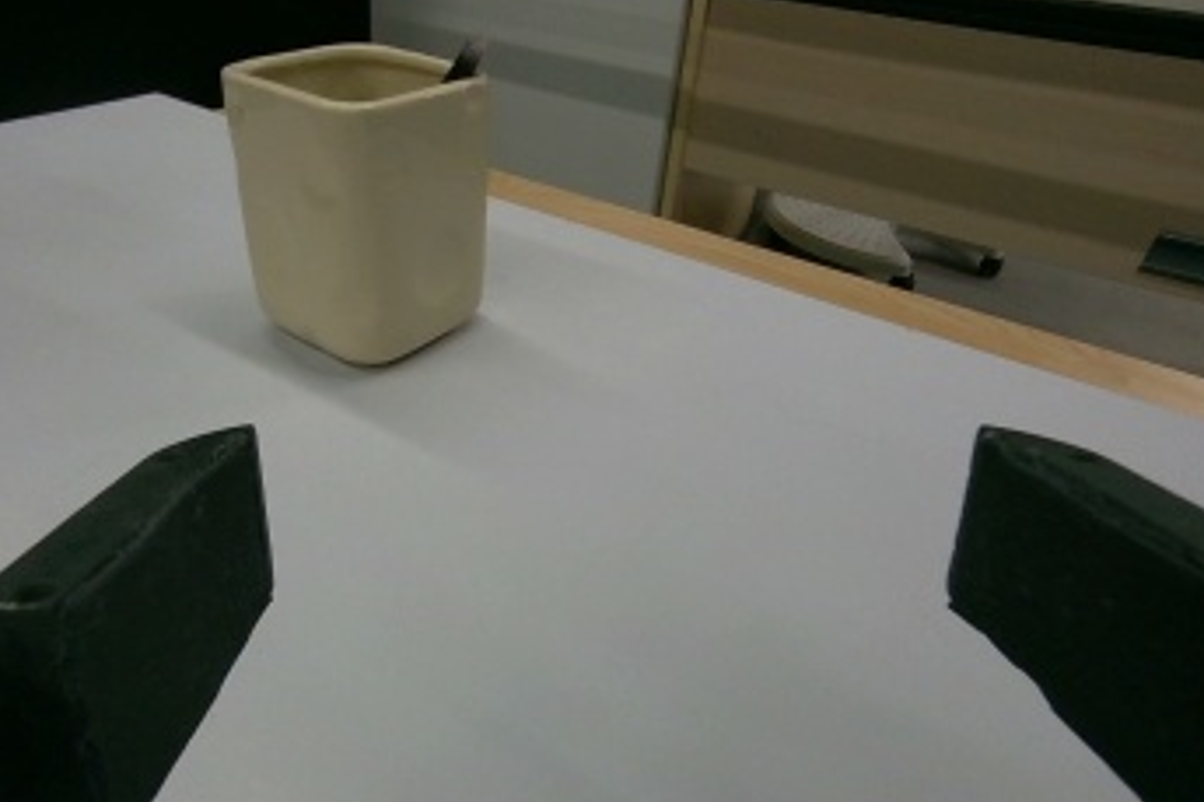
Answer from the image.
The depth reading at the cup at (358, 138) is 25.3 centimeters.
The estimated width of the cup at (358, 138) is 9.5 centimeters.
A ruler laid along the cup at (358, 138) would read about 13.4 centimeters.
